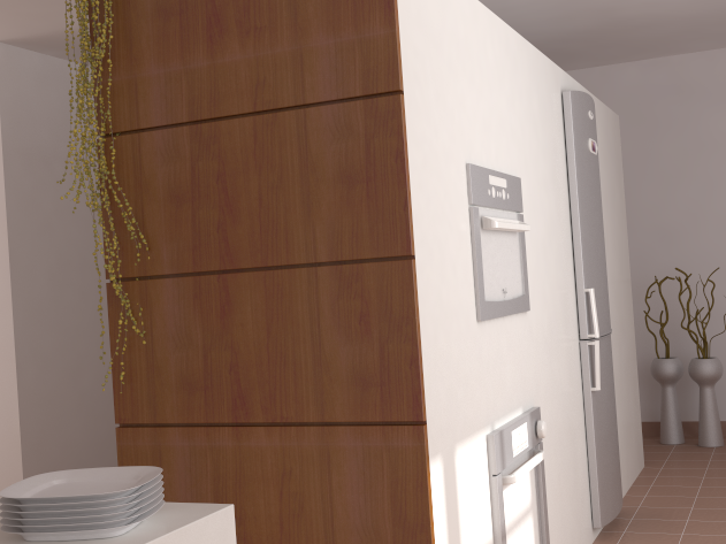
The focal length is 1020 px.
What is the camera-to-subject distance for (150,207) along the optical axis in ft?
9.00

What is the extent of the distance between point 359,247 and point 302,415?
452mm

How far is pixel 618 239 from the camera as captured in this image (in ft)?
18.1

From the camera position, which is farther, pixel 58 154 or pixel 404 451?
pixel 58 154

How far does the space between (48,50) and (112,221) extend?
9.69 feet

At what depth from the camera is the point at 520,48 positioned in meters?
3.68

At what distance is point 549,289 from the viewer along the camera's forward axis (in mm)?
3849

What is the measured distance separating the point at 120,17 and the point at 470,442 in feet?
4.92

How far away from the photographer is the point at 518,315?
3.38 meters

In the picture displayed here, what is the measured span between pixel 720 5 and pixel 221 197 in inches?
152

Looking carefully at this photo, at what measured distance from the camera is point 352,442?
2.53 metres

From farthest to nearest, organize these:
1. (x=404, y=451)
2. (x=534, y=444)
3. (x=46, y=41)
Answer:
(x=46, y=41) > (x=534, y=444) > (x=404, y=451)

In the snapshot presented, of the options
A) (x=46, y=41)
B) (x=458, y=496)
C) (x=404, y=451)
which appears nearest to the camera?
(x=404, y=451)

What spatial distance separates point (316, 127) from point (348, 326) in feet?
1.65

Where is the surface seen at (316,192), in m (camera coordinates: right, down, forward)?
(-0.12, -0.20, 2.55)

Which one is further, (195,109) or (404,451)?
(195,109)

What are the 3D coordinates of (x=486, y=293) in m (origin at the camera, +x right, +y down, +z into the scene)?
(0.36, 0.06, 3.01)

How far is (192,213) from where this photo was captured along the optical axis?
2690 millimetres

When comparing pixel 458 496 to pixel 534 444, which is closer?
pixel 458 496

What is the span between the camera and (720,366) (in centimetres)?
631

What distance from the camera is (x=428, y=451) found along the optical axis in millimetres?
2471

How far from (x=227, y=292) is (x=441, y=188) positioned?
0.63m

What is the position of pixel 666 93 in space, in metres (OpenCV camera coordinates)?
(2.00, -1.17, 6.77)
